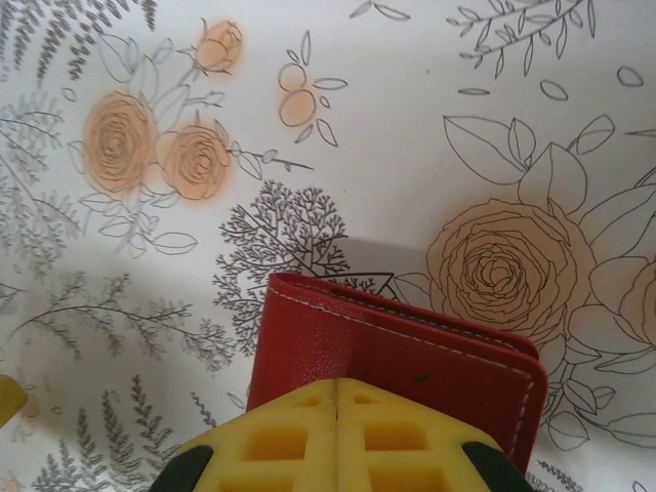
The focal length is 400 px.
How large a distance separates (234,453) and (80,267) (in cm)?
14.1

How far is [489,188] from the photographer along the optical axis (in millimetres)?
105

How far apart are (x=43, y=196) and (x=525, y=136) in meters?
0.192

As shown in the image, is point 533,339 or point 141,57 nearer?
point 533,339

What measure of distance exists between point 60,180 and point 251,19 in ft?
0.357

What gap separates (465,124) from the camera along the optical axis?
10.7 cm

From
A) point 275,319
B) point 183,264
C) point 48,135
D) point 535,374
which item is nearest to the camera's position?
point 535,374

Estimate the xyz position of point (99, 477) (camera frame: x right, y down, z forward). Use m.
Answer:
(-0.097, 0.097, 0.166)

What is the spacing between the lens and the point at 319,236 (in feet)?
0.408

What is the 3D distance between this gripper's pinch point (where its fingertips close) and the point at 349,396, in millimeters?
14

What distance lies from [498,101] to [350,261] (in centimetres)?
5.9

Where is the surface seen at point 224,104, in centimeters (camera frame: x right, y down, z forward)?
(-3.6, -4.8, 13.7)

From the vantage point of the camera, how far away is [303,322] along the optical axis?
10.7 cm

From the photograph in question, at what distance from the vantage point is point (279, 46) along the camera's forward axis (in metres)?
0.128

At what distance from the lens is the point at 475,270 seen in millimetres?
107

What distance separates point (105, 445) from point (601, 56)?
0.708 ft

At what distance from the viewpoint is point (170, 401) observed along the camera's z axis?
0.150 meters

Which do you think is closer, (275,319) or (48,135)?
(275,319)

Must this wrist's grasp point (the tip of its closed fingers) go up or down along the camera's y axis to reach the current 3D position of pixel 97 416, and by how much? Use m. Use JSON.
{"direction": "down", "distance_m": 0.036}

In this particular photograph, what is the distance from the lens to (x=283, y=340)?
0.110m

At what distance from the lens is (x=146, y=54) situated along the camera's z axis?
150 millimetres

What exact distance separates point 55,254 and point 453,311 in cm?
16.7

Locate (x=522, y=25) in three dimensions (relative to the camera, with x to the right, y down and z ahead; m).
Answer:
(0.049, -0.056, 0.101)

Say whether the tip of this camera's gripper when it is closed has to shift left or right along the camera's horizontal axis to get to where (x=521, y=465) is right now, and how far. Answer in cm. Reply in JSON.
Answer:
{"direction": "right", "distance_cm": 4.1}

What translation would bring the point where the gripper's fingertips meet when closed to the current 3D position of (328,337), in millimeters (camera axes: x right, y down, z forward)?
(-2, -12, 9)

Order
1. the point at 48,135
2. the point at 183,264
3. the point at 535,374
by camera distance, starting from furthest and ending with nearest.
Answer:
the point at 48,135 → the point at 183,264 → the point at 535,374
